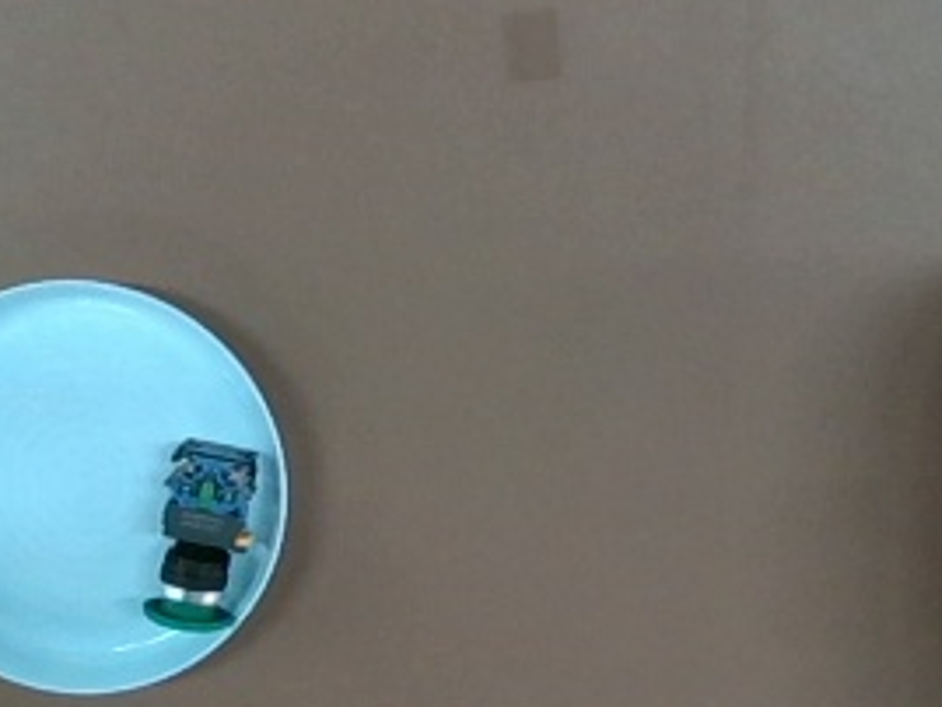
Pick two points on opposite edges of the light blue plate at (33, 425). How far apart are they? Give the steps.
Physical size ≈ 18.2 cm
Edge pixels: (77, 281), (77, 691)
Size in pixels = 691 - 281 = 410 px
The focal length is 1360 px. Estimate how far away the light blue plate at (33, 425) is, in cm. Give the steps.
Distance from the camera = focal length * physical size / size in pixels = 1360 * 18.2 / 410 = 60.4 cm
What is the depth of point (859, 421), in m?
0.595
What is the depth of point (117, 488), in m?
0.606
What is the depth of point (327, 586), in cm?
61.1
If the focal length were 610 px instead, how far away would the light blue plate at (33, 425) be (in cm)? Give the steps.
Distance from the camera = focal length * physical size / size in pixels = 610 * 18.2 / 410 = 27.1 cm
